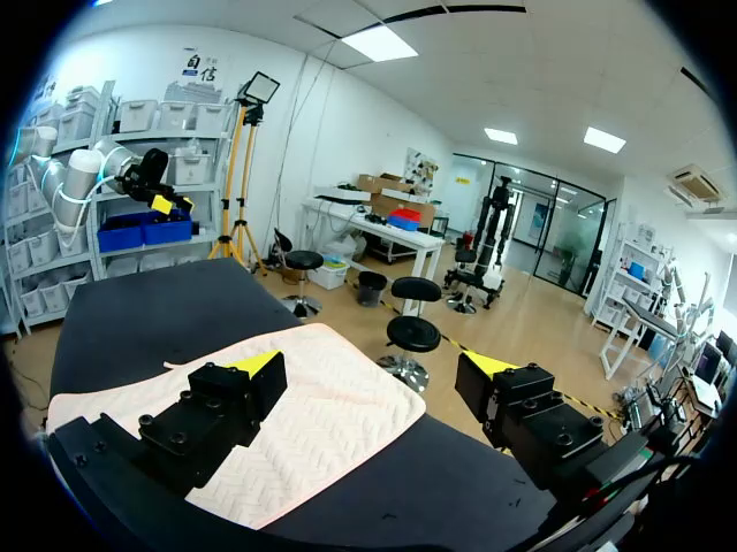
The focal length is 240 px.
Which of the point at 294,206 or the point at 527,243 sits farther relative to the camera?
the point at 527,243

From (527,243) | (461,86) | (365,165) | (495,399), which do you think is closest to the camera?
(495,399)

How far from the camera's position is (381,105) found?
9.062ft

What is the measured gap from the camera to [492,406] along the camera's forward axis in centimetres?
7.0

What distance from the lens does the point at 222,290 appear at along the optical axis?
61.4 centimetres

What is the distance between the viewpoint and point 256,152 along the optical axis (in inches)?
76.19

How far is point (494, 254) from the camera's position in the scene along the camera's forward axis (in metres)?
2.800

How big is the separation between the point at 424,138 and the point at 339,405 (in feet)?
14.126

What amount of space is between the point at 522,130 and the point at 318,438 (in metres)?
3.949

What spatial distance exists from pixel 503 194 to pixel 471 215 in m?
2.381

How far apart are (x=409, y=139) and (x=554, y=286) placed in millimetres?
3875

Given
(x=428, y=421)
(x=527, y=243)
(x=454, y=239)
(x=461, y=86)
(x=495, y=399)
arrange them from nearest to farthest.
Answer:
(x=495, y=399) < (x=428, y=421) < (x=461, y=86) < (x=527, y=243) < (x=454, y=239)

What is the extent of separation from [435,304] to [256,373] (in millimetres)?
2538

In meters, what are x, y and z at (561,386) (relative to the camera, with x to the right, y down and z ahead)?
(1.525, 0.924, 1.375)

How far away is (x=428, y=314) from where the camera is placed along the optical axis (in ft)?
7.447

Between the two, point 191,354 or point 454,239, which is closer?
point 191,354

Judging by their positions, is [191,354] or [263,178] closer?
[191,354]

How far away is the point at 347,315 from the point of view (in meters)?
1.980

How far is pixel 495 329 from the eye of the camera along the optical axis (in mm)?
2156

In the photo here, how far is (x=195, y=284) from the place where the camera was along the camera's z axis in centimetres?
60.3

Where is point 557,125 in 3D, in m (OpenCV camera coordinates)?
(2.294, -1.852, 1.939)

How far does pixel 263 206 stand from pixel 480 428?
2621 millimetres

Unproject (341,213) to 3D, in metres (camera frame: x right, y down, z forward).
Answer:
(-0.311, -0.573, 2.231)
